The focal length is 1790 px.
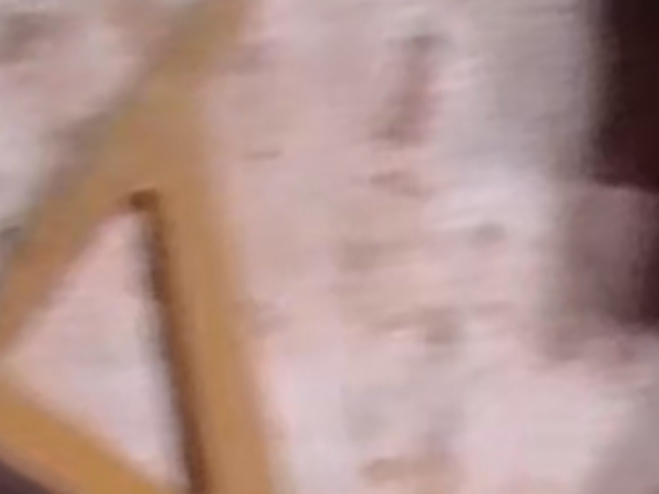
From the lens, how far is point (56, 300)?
49.9cm

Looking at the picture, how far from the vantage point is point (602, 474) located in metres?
0.496

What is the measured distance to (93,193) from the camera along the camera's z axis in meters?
0.514

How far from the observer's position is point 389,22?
1.756 feet

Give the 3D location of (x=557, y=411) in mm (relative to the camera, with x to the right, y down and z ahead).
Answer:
(64, 46, 503)

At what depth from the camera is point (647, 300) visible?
0.512m

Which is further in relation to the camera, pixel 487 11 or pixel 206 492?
pixel 487 11

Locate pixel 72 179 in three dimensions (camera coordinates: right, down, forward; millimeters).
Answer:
(-75, -19, 516)

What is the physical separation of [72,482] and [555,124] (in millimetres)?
176

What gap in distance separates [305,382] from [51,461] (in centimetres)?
7.4

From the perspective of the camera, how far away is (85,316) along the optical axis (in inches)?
19.64

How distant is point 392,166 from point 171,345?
0.275ft

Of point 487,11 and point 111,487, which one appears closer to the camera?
point 111,487

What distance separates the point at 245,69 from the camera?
1.730 ft

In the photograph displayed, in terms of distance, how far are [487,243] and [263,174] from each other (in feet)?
0.222

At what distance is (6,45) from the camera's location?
1.728 ft

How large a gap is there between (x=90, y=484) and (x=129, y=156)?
9.9 centimetres

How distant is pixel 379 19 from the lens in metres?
0.535

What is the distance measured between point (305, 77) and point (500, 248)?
0.250 feet

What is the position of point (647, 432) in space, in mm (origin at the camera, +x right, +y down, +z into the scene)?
(89, 52, 500)
